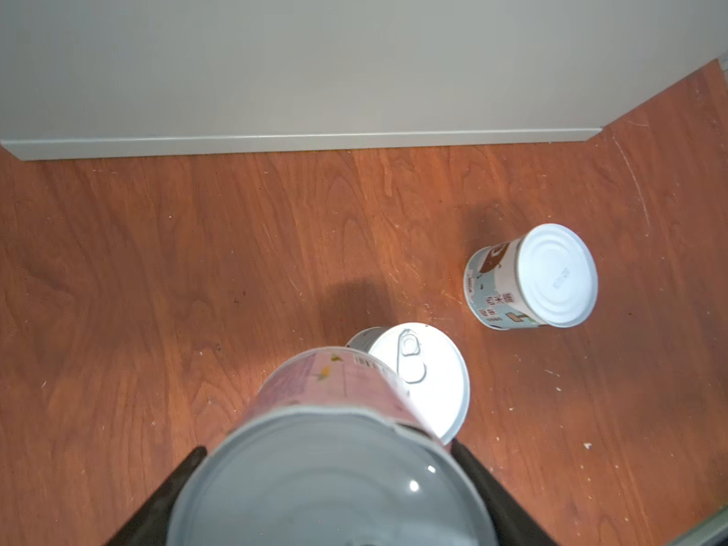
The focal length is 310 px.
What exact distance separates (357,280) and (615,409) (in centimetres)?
29.0

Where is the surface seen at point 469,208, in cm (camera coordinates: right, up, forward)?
(10.1, 5.8, 31.6)

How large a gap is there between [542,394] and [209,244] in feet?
1.057

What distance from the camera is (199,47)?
0.156 meters

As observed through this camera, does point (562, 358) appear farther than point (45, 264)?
Yes

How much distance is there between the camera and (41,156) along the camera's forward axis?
0.192 m

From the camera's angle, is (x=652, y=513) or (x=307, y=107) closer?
(x=307, y=107)

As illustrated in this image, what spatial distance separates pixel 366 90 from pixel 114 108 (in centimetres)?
16.2

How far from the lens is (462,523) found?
0.068m

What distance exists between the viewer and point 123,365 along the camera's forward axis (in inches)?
7.56

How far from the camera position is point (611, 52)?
0.815ft

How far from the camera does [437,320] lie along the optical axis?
282mm

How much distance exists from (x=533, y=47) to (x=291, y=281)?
0.224 m

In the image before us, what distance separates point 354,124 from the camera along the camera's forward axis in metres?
0.254

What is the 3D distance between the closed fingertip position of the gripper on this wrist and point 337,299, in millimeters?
166

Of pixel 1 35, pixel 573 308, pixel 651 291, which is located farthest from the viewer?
pixel 651 291

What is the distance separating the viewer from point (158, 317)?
205 mm

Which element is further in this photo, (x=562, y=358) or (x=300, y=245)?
(x=562, y=358)

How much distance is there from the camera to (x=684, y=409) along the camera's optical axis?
36.4 centimetres

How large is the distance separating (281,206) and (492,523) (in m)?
0.232

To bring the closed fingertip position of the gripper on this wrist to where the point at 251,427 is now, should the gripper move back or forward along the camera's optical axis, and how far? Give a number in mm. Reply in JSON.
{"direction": "back", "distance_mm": 27}

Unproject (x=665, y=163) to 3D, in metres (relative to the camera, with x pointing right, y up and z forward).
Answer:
(0.368, 0.125, 0.431)

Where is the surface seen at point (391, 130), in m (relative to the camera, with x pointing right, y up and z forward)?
(0.022, 0.115, 0.274)

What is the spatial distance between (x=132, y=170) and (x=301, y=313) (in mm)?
164

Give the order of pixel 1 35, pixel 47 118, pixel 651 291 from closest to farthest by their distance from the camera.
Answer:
pixel 1 35 < pixel 47 118 < pixel 651 291

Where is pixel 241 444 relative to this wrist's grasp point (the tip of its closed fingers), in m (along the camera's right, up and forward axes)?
(-0.015, 0.019, -0.028)

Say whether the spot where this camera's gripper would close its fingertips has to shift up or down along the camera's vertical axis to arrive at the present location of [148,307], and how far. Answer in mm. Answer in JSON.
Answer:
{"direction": "up", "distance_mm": 31}
